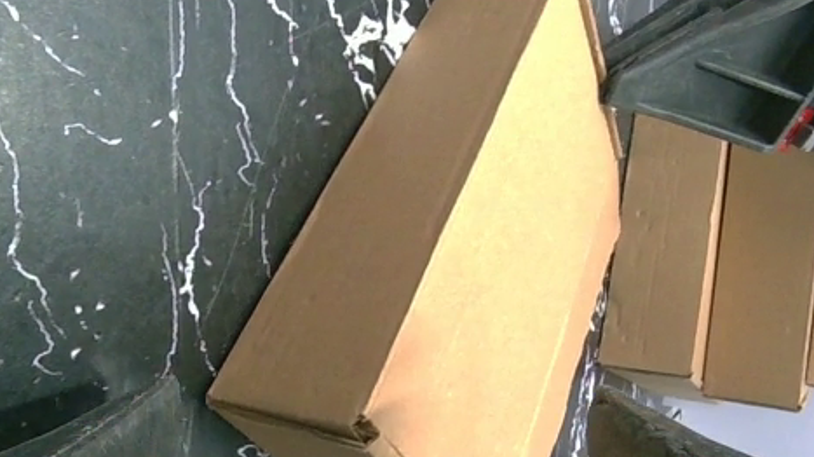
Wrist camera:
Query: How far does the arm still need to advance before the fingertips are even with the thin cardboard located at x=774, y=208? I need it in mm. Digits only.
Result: 272
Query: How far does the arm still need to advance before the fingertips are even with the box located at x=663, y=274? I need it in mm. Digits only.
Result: 240
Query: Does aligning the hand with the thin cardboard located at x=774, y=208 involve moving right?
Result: yes
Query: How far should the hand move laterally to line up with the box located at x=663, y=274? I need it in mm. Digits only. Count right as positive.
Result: 188
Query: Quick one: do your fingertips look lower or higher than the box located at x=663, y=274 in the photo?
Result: lower
